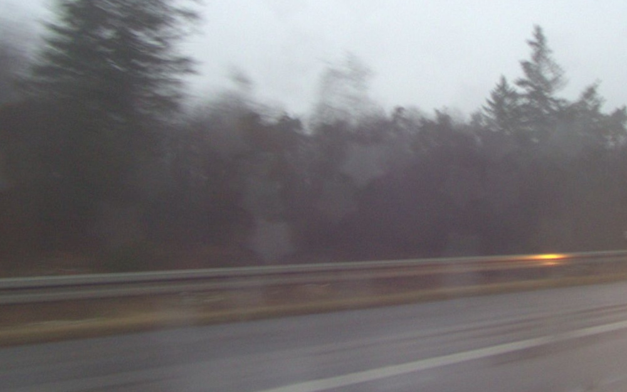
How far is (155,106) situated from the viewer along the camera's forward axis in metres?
51.0

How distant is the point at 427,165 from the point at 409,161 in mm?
946

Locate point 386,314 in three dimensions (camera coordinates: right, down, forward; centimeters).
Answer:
(121, 187, 1013)

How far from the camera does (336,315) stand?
989 cm

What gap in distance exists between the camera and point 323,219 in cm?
2743

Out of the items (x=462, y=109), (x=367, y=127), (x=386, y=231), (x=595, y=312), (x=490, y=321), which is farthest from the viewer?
(x=462, y=109)

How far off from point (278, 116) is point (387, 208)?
13791 mm

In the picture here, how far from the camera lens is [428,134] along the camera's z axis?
2387 inches

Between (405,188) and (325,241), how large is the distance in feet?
15.7

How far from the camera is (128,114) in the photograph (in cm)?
5098

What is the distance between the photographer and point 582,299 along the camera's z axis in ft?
37.3

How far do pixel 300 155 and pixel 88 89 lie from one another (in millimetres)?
18816

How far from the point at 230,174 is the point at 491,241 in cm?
2090

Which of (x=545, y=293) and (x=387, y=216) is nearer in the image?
(x=545, y=293)

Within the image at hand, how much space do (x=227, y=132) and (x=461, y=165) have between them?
20.3 m

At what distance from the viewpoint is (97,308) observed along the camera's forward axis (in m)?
19.6

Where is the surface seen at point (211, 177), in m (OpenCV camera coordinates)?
(-6.79, -1.16, 43.49)

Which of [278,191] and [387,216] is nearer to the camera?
[387,216]

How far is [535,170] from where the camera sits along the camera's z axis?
32.5 meters

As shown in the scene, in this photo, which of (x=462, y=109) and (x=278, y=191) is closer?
(x=278, y=191)

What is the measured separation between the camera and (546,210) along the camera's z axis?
3390 cm

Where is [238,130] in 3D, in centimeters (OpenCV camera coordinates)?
(-544, -462, 4745)

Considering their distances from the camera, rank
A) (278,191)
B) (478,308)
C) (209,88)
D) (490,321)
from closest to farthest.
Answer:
(490,321)
(478,308)
(278,191)
(209,88)
